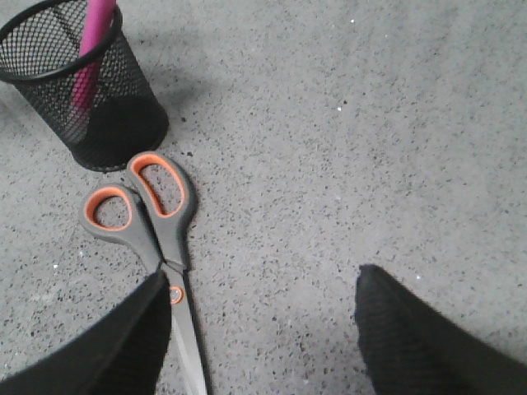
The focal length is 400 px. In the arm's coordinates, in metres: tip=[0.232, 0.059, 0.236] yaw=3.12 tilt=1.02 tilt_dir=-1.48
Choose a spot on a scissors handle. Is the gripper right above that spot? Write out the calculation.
Scissors handle: at (170, 224)
Where the gripper would land: (313, 386)
Error right in the picture ≈ -0.084 m
Error up in the picture ≈ 0.103 m
Picture right, in the arm's axes = (cos(yaw), sin(yaw)) = (cos(3.12), sin(3.12)) = (-1.000, 0.022)
Picture up, in the arm's axes = (-sin(yaw), cos(yaw)) = (-0.022, -1.000)
Move = error right · picture right + error up · picture up = -0.084 · (-1.000, 0.022) + 0.103 · (-0.022, -1.000) = (0.082, -0.105) m
Target = tip + move = (0.232, 0.059) + (0.082, -0.105) = (0.314, -0.046) m
Distance to move = √(0.082² + (-0.105)²) = 0.133 m
Lined up (within 0.02 m)? 0.133 ≥ 0.02, so no
